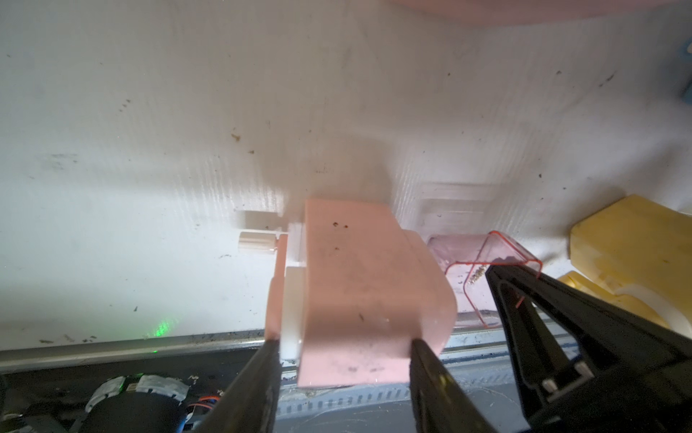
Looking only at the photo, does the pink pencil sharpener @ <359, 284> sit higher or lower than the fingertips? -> In the photo, the pink pencil sharpener @ <359, 284> appears higher than the fingertips.
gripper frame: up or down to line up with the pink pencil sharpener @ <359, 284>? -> In gripper coordinates, the vertical direction toward the pink pencil sharpener @ <359, 284> is up.
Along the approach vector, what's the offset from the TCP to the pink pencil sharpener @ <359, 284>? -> The pink pencil sharpener @ <359, 284> is 0.8 cm ahead.
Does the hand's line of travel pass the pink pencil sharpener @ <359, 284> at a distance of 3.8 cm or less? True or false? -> True.
